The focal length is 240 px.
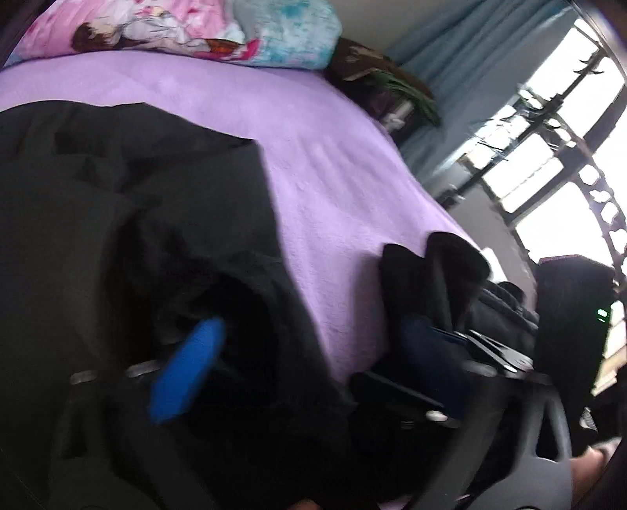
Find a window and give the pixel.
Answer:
(549, 137)

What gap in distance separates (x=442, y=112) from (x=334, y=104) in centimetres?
53.7

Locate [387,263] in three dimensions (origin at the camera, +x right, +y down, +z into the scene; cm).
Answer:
(8.5, 0.7, 26.2)

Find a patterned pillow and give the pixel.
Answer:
(156, 28)

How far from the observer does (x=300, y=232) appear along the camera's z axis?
0.248 m

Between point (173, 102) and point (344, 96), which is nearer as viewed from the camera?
point (173, 102)

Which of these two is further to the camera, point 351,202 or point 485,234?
point 485,234

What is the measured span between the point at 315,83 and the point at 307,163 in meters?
0.437

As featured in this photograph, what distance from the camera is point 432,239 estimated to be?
0.237 metres

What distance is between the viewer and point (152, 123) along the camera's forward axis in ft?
0.554

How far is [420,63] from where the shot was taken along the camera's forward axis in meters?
0.774

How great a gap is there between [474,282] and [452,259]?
36 mm

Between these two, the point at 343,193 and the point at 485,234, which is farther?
the point at 485,234

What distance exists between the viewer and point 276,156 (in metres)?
0.302

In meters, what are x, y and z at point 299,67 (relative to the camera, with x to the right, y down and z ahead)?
(-0.035, -0.560, 0.558)

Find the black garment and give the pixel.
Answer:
(117, 216)

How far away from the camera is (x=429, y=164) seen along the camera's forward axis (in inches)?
32.92

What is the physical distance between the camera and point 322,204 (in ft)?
0.977

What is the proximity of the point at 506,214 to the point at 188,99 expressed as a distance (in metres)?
1.145

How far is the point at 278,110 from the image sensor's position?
1.274 feet

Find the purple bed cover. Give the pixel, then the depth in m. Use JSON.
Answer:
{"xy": [313, 156], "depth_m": 0.346}
